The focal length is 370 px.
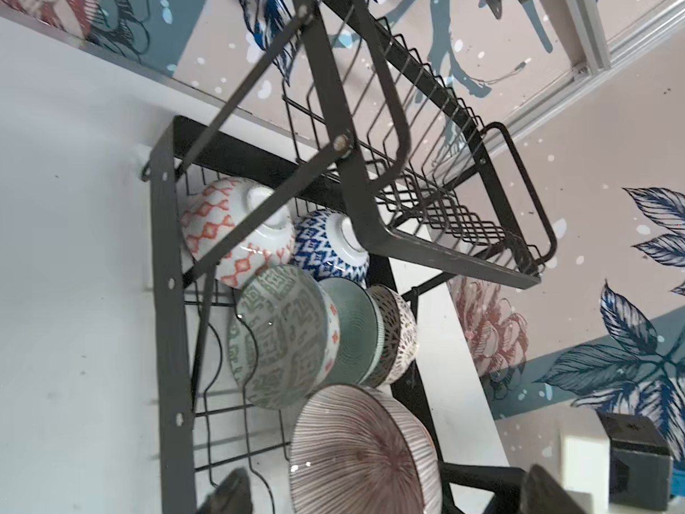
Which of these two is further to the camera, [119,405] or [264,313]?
[264,313]

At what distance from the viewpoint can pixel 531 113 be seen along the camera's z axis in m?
0.722

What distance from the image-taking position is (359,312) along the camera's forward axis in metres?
0.389

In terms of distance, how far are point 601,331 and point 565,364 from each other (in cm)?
8.6

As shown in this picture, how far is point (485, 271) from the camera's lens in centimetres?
27.0

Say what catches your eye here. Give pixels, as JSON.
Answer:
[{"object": "black wire dish rack", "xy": [169, 314]}]

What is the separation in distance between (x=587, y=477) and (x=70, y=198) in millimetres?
411

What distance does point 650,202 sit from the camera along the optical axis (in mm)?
575

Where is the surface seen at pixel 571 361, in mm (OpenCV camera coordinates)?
(426, 181, 643)

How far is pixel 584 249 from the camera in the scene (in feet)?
2.104

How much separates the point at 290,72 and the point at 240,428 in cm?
44.2

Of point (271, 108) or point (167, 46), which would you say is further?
point (271, 108)

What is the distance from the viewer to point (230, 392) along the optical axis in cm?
36.0

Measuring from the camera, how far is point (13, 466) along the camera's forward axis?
25.1 centimetres

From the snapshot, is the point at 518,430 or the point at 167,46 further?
the point at 518,430

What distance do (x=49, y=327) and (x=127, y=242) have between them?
90mm

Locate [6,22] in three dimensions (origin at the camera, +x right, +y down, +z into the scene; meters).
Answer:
(-0.293, -0.193, 0.373)

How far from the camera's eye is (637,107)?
60.2 centimetres
